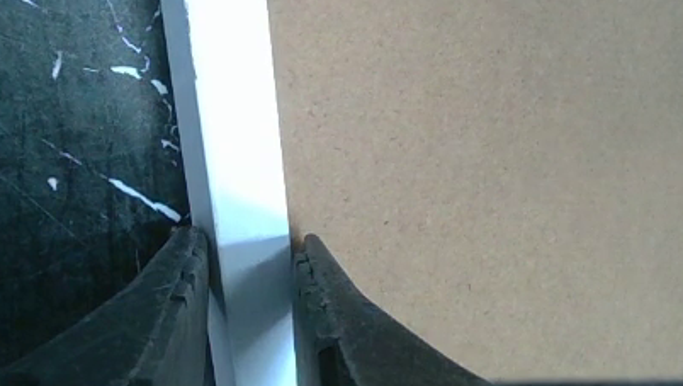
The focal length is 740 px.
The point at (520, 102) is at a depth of 17.3 centimetres.
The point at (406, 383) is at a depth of 7.6 centimetres.
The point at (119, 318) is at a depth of 9.5 centimetres.
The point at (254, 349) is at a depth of 15.2 centimetres.
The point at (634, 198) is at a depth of 20.4 centimetres.
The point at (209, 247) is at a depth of 14.4 centimetres.
